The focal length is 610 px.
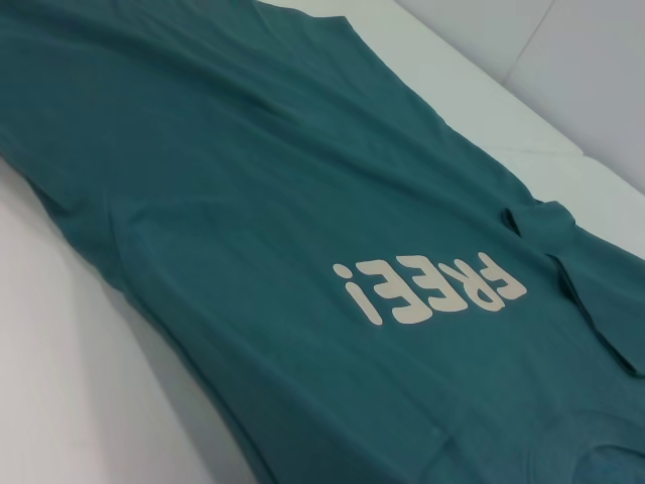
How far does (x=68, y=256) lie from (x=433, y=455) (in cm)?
19.8

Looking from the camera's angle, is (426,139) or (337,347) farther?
(426,139)

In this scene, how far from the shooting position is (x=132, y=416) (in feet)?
0.801

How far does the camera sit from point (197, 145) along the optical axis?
418 millimetres

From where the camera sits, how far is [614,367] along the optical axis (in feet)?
1.424

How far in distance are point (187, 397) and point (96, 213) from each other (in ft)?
0.372

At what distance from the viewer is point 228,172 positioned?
409mm

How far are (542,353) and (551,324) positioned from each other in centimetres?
4.4

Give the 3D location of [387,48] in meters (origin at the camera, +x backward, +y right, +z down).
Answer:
(-0.851, 0.098, -0.272)

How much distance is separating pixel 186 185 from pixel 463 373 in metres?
0.198

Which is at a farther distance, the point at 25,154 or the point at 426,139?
the point at 426,139

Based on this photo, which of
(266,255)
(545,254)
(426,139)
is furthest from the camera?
(426,139)

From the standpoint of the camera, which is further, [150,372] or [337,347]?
[337,347]

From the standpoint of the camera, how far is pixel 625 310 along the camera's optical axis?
51.0 centimetres

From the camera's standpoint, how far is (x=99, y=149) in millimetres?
365

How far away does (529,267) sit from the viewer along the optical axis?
0.500 meters

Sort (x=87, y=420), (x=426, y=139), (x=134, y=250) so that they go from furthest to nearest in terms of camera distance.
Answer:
(x=426, y=139) → (x=134, y=250) → (x=87, y=420)

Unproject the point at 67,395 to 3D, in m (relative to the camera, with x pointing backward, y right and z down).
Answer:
(-0.239, -0.096, 0.058)

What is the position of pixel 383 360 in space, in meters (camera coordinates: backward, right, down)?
(-0.329, 0.036, 0.062)

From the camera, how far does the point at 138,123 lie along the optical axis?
1.335ft

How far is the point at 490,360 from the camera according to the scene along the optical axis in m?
0.375

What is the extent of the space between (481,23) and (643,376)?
733mm

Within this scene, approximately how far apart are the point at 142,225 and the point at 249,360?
3.92 inches
